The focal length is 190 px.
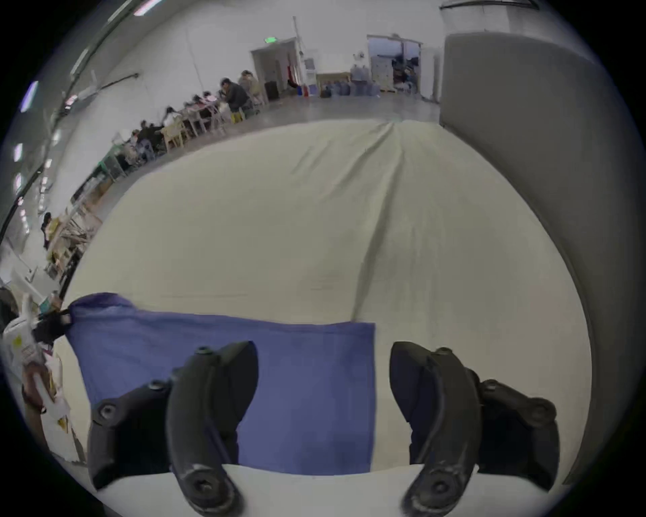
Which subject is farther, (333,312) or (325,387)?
(333,312)

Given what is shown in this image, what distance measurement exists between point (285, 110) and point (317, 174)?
4.467m

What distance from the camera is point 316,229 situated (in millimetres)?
311

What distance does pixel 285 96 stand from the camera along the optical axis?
4.920 meters

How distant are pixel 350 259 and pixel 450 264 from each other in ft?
0.492

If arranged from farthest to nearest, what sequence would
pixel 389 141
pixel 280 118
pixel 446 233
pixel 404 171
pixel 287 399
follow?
pixel 280 118 > pixel 389 141 > pixel 404 171 > pixel 446 233 > pixel 287 399

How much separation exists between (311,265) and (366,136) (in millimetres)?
526

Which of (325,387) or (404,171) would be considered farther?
(404,171)

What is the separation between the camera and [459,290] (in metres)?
0.216

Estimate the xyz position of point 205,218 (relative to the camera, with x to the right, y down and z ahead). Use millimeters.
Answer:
(-272, -92, 382)

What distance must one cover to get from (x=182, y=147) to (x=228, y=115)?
4.879 ft

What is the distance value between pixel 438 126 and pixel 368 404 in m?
1.021

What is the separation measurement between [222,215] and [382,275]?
0.348 meters

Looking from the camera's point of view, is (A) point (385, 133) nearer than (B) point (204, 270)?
No

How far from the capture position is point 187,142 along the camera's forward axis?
350.7 centimetres

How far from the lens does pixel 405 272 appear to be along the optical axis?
0.245 meters

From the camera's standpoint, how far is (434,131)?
22.81 inches

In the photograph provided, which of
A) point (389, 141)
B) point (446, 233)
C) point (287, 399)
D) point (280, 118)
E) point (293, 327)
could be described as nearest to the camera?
point (287, 399)

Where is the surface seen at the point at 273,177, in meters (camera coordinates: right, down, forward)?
(-0.124, -0.203, 0.440)

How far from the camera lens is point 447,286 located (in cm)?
22.2

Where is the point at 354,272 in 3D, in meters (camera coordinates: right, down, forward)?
(0.042, 0.019, 0.254)

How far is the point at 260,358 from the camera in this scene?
199 millimetres

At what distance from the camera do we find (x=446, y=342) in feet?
0.596
